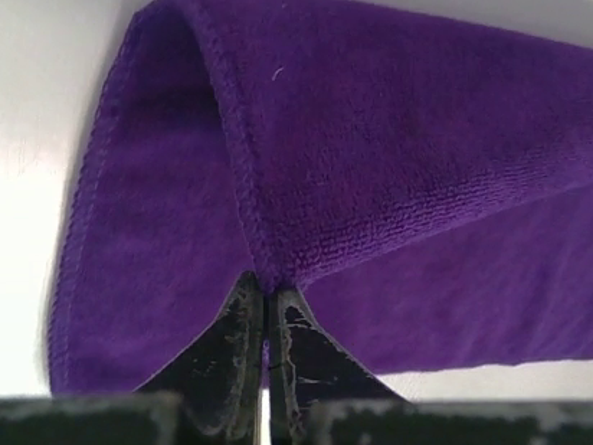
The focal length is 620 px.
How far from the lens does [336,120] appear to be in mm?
164

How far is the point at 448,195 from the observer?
0.575ft

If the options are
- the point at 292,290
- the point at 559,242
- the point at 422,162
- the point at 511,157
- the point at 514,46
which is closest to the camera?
the point at 292,290

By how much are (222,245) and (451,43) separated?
99 mm

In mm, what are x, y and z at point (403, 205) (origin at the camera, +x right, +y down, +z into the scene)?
(28, -5, 165)

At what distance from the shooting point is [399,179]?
0.167 metres

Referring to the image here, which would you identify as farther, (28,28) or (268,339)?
(28,28)

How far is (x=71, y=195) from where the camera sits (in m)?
0.178

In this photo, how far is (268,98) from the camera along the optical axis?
154mm

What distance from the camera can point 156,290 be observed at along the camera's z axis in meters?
0.210

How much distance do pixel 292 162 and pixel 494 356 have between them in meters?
0.278

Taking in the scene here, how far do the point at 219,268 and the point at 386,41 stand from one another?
0.306ft

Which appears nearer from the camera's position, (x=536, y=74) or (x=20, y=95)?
(x=20, y=95)

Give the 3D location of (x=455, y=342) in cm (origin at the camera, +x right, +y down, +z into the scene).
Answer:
(8.6, 6.4, 34.6)

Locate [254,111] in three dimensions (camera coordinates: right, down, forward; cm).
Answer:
(-1.1, -2.8, 15.1)

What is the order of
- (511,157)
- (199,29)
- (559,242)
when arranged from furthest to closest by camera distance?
(559,242) > (511,157) > (199,29)

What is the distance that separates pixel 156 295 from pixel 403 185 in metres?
0.095

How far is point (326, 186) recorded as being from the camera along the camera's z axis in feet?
0.507

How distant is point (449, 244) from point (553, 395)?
0.946 ft

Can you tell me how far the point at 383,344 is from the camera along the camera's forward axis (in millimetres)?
312

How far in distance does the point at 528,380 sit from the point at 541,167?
29.2 cm

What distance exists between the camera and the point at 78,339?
0.207 meters
